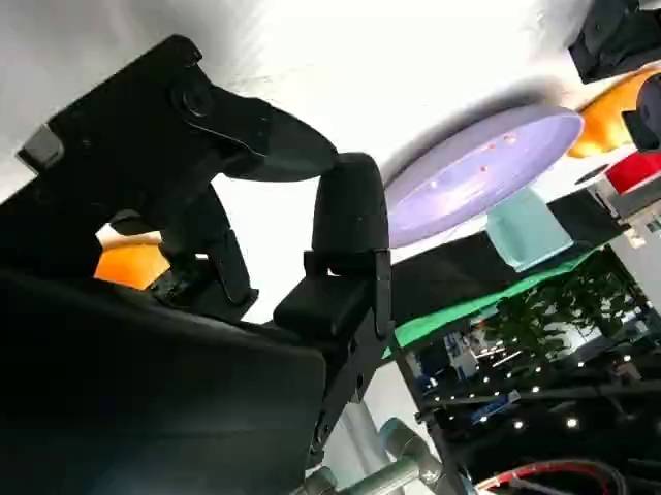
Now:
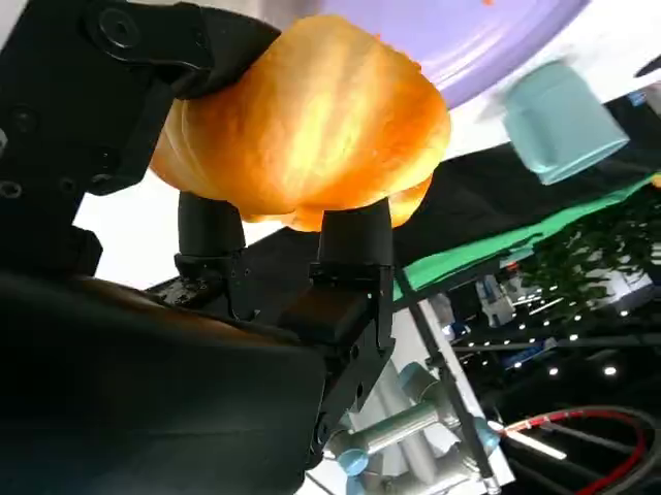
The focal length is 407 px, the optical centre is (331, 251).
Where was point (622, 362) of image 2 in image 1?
[582, 414]
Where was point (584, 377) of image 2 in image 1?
[547, 430]
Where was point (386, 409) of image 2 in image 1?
[366, 467]
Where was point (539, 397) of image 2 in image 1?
[506, 452]
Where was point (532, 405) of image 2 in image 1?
[500, 461]
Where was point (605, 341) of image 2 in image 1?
[566, 393]
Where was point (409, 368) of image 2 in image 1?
[389, 424]
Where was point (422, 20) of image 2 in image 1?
[441, 178]
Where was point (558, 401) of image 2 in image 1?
[524, 456]
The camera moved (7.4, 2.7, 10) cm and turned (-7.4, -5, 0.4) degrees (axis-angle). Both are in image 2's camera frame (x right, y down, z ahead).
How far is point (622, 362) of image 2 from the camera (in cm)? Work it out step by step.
Match in image 1: (582, 414)
Lens distortion: small
Without the rotation = (582, 414) rotated by (7.4, 5, -0.4) degrees = (623, 361)
Shift in x = 623 - 622 = 1 px, too small to triangulate
Estimated depth ≈ 416.2 cm
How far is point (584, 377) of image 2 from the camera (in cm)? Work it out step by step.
Match in image 1: (547, 430)
Lens distortion: small
Without the rotation = (547, 430) rotated by (7.4, 5, -0.4) degrees = (584, 376)
Shift in y = 376 - 377 = -1 px, too small to triangulate
Estimated depth ≈ 437.1 cm
